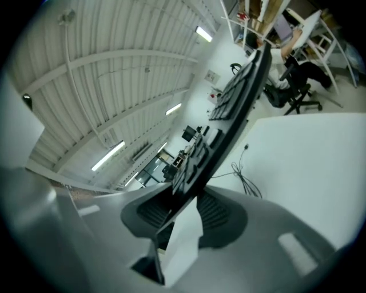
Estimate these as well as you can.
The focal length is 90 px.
Operator: Could you check if the point at (143, 79) is closer to the camera than 0.8 m? Return JSON.
Robot: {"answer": false}
Operator: Could you check if the point at (191, 89) is closer to the camera than 10 m? Return JSON.
Robot: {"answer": true}
Operator: Could you check if the point at (119, 171) is closer to the camera than 2.1 m? Return JSON.
Robot: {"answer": false}
Operator: Could you check if the point at (166, 106) is closer to the camera than 7 m? Return JSON.
Robot: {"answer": true}
Operator: Could you check if the point at (180, 80) is closer to the camera than 1.4 m? Return JSON.
Robot: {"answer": false}
